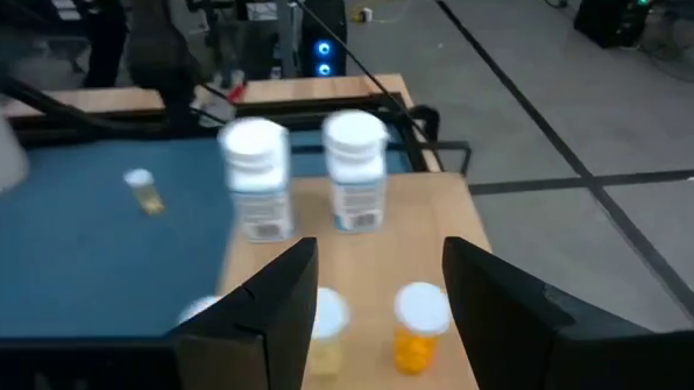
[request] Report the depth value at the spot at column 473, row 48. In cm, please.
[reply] ~293.3 centimeters
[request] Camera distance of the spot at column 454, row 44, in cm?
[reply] ~298.6 centimeters
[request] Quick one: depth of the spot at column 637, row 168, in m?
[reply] ~1.829 meters
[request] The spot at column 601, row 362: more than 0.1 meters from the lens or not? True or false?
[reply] false
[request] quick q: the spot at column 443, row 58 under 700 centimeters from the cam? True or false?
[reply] true
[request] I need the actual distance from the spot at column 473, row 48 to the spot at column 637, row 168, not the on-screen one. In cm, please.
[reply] ~155.8 centimeters
